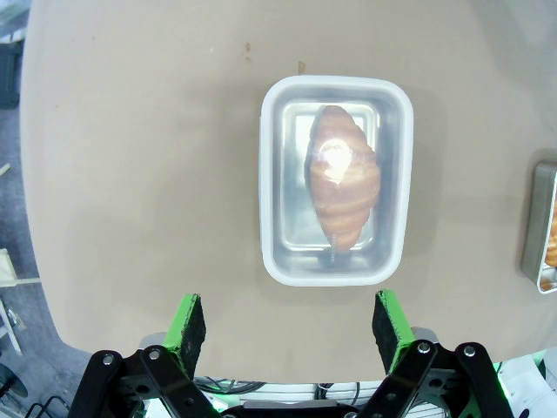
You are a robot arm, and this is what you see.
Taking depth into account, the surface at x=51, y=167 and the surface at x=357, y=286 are 16.3 inches apart.
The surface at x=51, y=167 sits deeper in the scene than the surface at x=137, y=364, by 9.4 inches.
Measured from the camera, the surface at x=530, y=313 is 14.8 inches away.
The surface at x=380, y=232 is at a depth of 13.0 inches.
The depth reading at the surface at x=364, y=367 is 15.7 inches.
